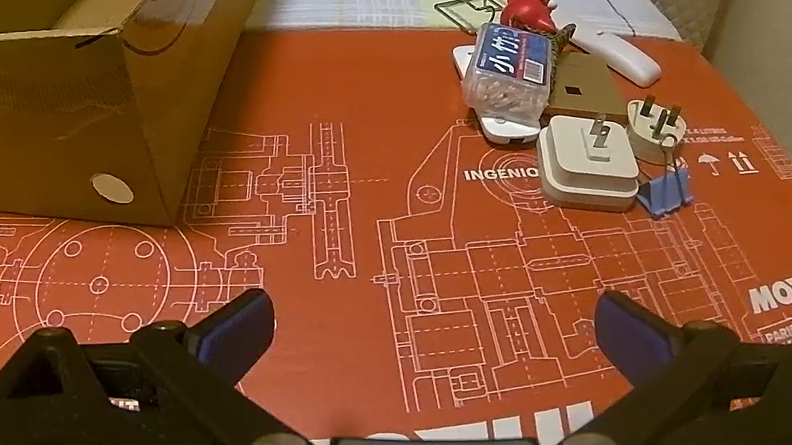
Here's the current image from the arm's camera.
Is the white adapter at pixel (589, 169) too wide for gripper fingers that max out at 4.3 inches?

No

In terms of the image's left and right, which way does the red board at pixel (408, 249) go to reach the white adapter?

right

The red board at pixel (408, 249) won't move. To reach it, does the white adapter go up or down in the image?

down

